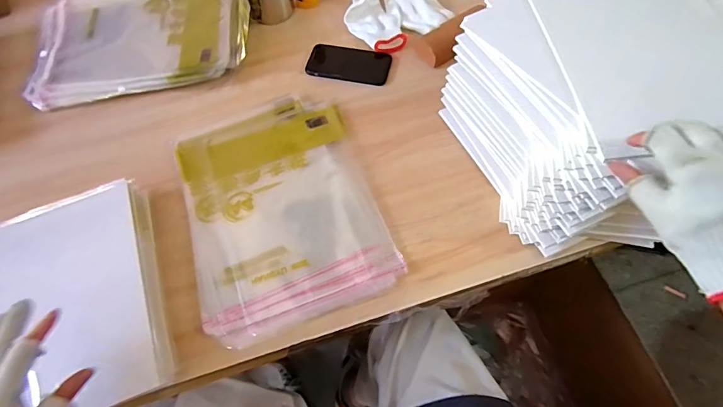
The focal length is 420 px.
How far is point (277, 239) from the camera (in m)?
0.62
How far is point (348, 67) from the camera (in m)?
0.77
